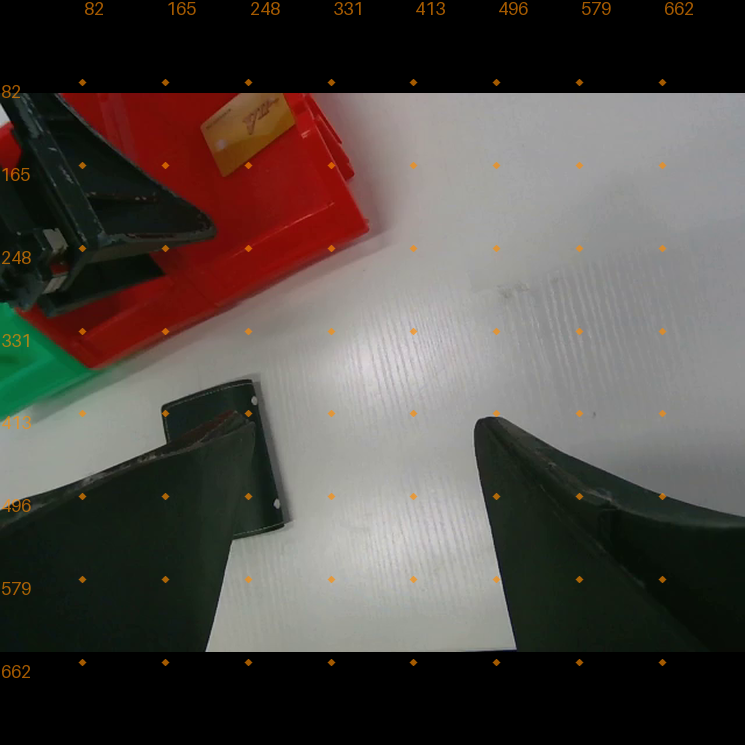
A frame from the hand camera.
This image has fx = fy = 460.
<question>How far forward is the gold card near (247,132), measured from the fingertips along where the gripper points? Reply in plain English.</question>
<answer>10.8 in forward.</answer>
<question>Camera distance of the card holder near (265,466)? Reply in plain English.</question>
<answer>Roughly 12.2 in from the viewpoint.</answer>
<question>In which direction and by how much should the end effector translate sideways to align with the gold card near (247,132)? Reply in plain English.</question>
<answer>3.7 in left or so.</answer>
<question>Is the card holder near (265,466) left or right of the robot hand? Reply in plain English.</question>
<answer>Should be left.</answer>
